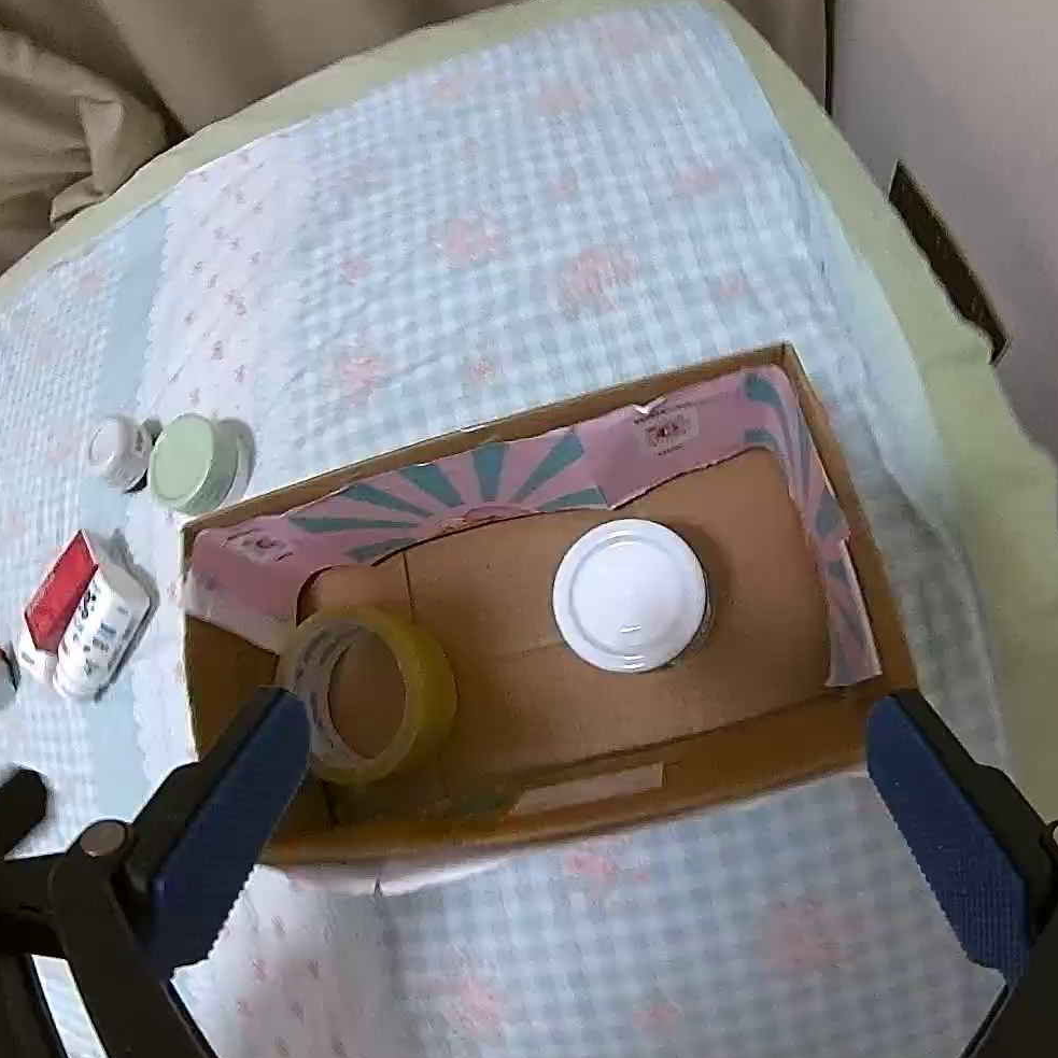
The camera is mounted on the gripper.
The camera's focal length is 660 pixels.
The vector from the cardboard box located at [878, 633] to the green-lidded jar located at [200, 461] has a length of 41.0 cm.
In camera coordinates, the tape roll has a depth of 35.4 cm.
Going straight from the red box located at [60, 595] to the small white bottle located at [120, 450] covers 12.5 cm.
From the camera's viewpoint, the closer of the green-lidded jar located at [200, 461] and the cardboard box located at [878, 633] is the cardboard box.
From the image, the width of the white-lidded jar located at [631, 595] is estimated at 7.0 cm.
